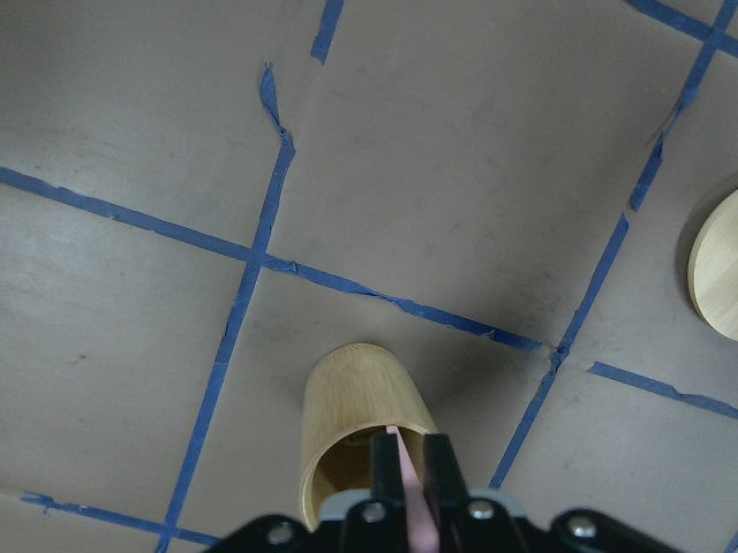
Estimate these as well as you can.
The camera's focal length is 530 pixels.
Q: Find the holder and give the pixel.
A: (x=352, y=414)
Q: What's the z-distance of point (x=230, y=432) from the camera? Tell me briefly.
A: 40.1cm.
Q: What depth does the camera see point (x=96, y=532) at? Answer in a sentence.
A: It's 41.8cm away.
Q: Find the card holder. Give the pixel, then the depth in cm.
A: The camera can't see the card holder from here.
